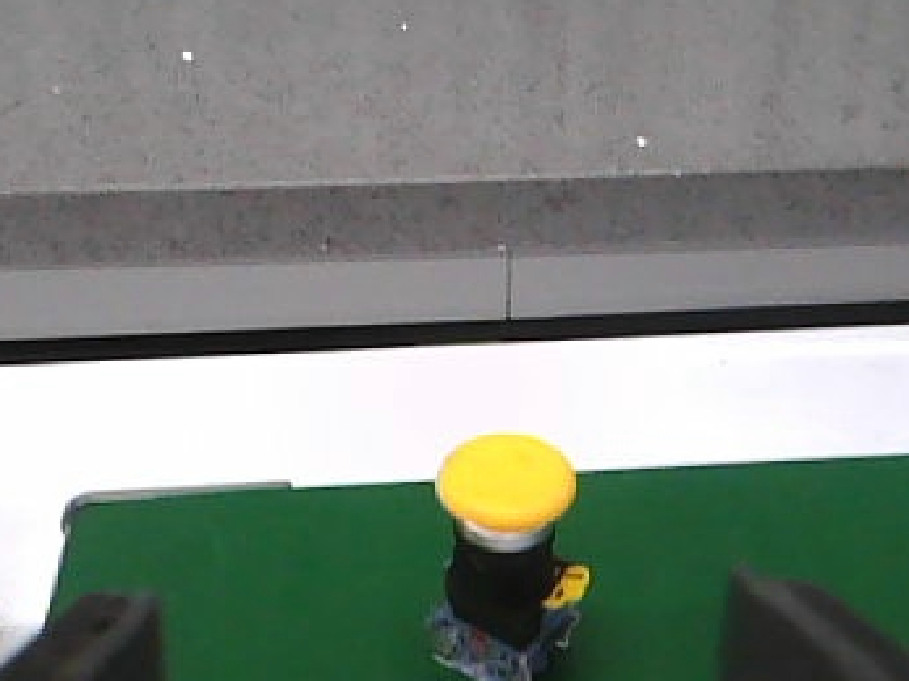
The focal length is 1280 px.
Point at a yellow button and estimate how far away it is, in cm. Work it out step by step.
Location: (506, 483)
Edge pixels: (436, 484), (575, 484)
Apparent size = 575 - 436 = 139 px
Physical size ≈ 3.8 cm
Distance = focal length × physical size / apparent size = 1280 × 3.8 / 139 = 35.0 cm
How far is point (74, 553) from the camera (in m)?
0.431
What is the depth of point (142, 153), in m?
0.607
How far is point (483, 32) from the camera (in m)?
0.726
